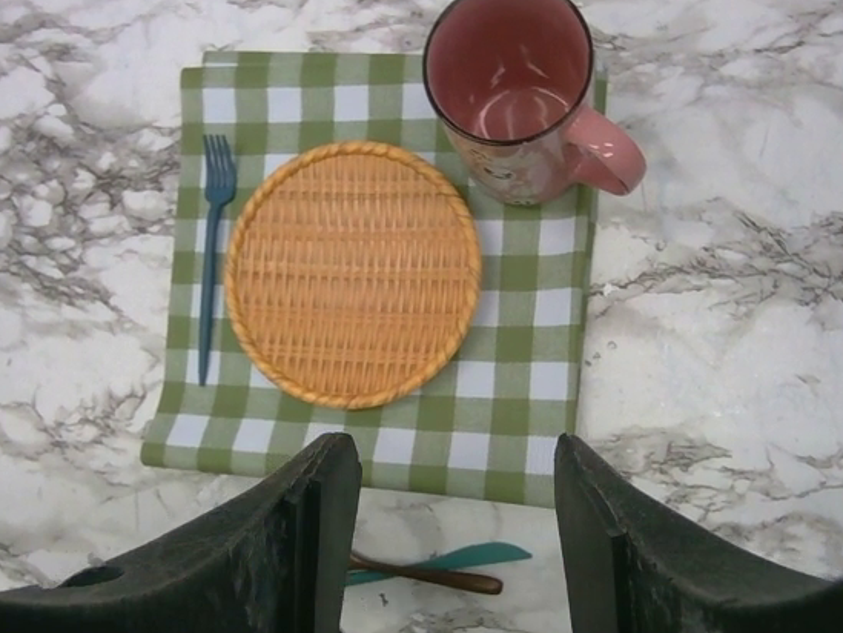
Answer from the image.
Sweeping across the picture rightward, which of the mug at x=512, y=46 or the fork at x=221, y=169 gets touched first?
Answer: The fork
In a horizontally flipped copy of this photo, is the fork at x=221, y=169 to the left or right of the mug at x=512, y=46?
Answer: Right
